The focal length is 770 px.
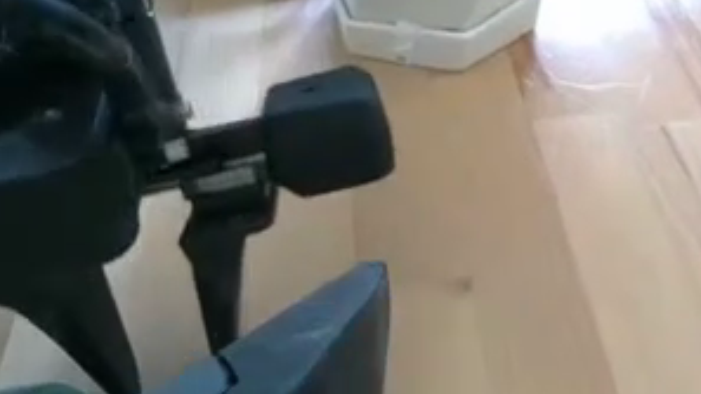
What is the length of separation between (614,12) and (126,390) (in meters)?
0.34

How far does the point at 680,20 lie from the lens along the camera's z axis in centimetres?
43.6

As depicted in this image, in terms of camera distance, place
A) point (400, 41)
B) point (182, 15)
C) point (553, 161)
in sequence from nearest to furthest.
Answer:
point (553, 161)
point (400, 41)
point (182, 15)

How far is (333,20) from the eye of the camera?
463mm

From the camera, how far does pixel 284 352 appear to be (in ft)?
0.26

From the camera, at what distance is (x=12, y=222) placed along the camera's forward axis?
19.5cm

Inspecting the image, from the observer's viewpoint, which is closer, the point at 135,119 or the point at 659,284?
the point at 135,119

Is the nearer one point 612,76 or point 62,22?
point 62,22

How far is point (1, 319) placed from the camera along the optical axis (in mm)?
339

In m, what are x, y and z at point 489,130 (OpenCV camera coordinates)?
(0.072, -0.034, 0.385)

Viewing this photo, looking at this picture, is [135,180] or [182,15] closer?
[135,180]

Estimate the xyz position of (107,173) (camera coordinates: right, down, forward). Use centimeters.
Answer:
(-5.6, -0.6, 19.4)

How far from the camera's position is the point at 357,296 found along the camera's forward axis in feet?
0.30

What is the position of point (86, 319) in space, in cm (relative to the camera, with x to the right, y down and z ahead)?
(-8.4, 4.0, 27.0)

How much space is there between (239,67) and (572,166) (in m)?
0.19

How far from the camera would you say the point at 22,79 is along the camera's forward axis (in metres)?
0.21

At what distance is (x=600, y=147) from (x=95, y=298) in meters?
0.24

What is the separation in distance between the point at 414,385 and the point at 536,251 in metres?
0.08

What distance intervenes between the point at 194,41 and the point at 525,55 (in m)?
0.19

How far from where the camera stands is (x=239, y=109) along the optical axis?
414 millimetres

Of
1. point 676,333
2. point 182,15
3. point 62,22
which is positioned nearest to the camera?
point 62,22

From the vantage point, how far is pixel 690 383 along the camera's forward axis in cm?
27.7
